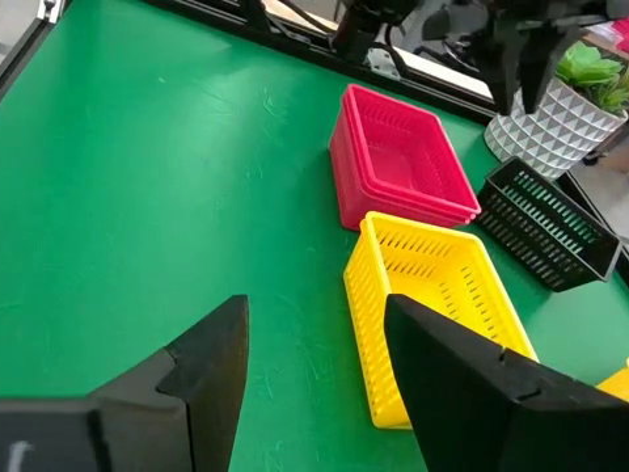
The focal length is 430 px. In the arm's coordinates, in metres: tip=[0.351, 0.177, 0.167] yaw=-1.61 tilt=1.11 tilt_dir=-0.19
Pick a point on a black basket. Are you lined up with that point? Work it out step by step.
Black basket: at (581, 261)
Where the gripper would land if lowered vertically: (207, 467)
Offset right in the picture ≈ 0.341 m
Offset up in the picture ≈ 0.201 m
Picture right, in the arm's axes = (cos(yaw), sin(yaw)) = (cos(-1.61), sin(-1.61)) = (-0.039, -0.999)
Picture up, in the arm's axes = (-sin(yaw), cos(yaw)) = (0.999, -0.039)
Move = offset right × picture right + offset up × picture up = 0.341 × (-0.039, -0.999) + 0.201 × (0.999, -0.039) = (0.188, -0.348) m
New position = tip + move = (0.351, 0.177) + (0.188, -0.348) = (0.539, -0.171) m
Length of the move = √(0.188² + (-0.348)²) = 0.396 m
Lined up (within 0.02 m)? 0.396 ≥ 0.02, so no
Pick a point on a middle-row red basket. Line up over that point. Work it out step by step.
Middle-row red basket: at (383, 126)
Where the gripper would land if lowered vertically: (207, 467)
Offset right in the picture ≈ 0.146 m
Offset up in the picture ≈ 0.334 m
Picture right, in the arm's axes = (cos(yaw), sin(yaw)) = (cos(-1.61), sin(-1.61)) = (-0.039, -0.999)
Picture up, in the arm's axes = (-sin(yaw), cos(yaw)) = (0.999, -0.039)
Move = offset right × picture right + offset up × picture up = 0.146 × (-0.039, -0.999) + 0.334 × (0.999, -0.039) = (0.328, -0.159) m
New position = tip + move = (0.351, 0.177) + (0.328, -0.159) = (0.679, 0.018) m
Length of the move = √(0.328² + (-0.159)²) = 0.365 m
Already lined up (within 0.02 m)? 0.365 ≥ 0.02, so no
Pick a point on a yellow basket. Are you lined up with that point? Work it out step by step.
Yellow basket: at (421, 261)
Where the gripper would land if lowered vertically: (207, 467)
Offset right in the picture ≈ 0.157 m
Offset up in the picture ≈ 0.162 m
Picture right, in the arm's axes = (cos(yaw), sin(yaw)) = (cos(-1.61), sin(-1.61)) = (-0.039, -0.999)
Picture up, in the arm's axes = (-sin(yaw), cos(yaw)) = (0.999, -0.039)
Move = offset right × picture right + offset up × picture up = 0.157 × (-0.039, -0.999) + 0.162 × (0.999, -0.039) = (0.156, -0.163) m
New position = tip + move = (0.351, 0.177) + (0.156, -0.163) = (0.507, 0.014) m
Length of the move = √(0.156² + (-0.163)²) = 0.226 m
Lined up (within 0.02 m)? 0.226 ≥ 0.02, so no
